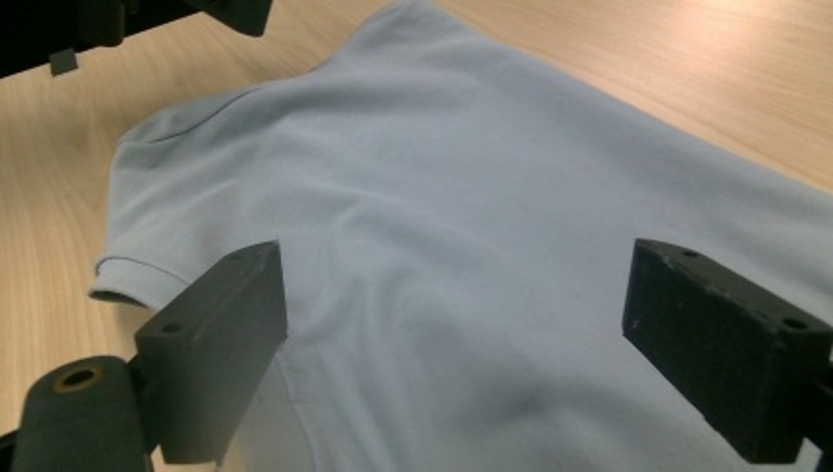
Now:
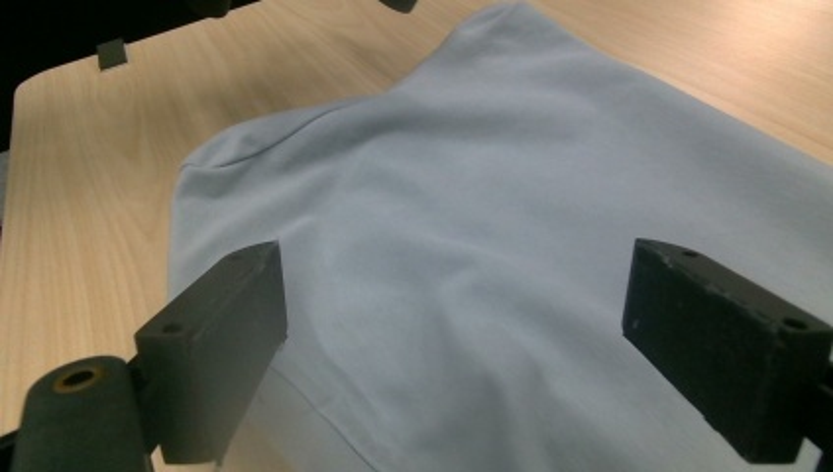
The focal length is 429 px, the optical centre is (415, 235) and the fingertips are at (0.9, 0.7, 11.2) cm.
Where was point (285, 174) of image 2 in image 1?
[211, 147]
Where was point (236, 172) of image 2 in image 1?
[168, 146]
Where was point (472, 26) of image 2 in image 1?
[376, 19]
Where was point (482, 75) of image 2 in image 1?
[386, 59]
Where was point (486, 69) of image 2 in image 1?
[389, 55]
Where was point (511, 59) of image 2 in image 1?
[411, 46]
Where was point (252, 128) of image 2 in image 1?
[181, 109]
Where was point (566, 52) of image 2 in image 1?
[456, 38]
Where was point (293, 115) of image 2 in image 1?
[217, 97]
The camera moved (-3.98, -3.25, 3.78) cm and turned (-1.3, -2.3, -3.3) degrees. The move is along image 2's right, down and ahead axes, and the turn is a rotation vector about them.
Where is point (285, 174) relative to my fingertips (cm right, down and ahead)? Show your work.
In image 1: (211, 147)
Lens distortion: small
With the camera's turn undone = (211, 147) rotated by (1.3, 2.3, 3.3) degrees = (236, 127)
Parallax in x = 236 − 285 = -49 px
Pixels from centre = 236 − 415 = -179 px
Depth = (focal length × move right − pixels from centre × move ahead) / parallax = (429 × (-3.98) − (-179) × 3.78) / (-49) = (-1707.42 − (-676.62)) / (-49) = -1030.8 / (-49) = 21.0 cm
Right of the camera = (x − centre x) × depth / focal length = (285 − 415) × 21.0 / 429 = -6.4 cm
Down from the camera = (y − centre y) × depth / focal length = (174 − 235) × 21.0 / 429 = -3.0 cm
From the fingertips = (right, down, depth) − fingertips = (-6.4, -3.0, 21.0) − (0.9, 0.7, 11.2) = (-7.3, -3.7, 9.8) cm
Would closing now pinch that exact spot? no
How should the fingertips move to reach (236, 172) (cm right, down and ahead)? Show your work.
In image 1: (168, 146)
Lens distortion: small
With the camera's turn undone = (168, 146) rotated by (1.3, 2.3, 3.3) degrees = (195, 124)
Parallax in y = 124 − 172 = -48 px
Pixels from centre = 124 − 235 = -111 px
Depth = (focal length × move down − pixels from centre × move ahead) / parallax = (429 × (-3.25) − (-111) × 3.78) / (-48) = (-1394.25 − (-419.58)) / (-48) = -974.67 / (-48) = 20.3 cm
Right of the camera = (x − centre x) × depth / focal length = (236 − 415) × 20.3 / 429 = -8.5 cm
Down from the camera = (y − centre y) × depth / focal length = (172 − 235) × 20.3 / 429 = -3.0 cm
From the fingertips = (right, down, depth) − fingertips = (-8.5, -3.0, 20.3) − (0.9, 0.7, 11.2) = (-9.4, -3.7, 9.1) cm
Would closing now pinch that exact spot? no
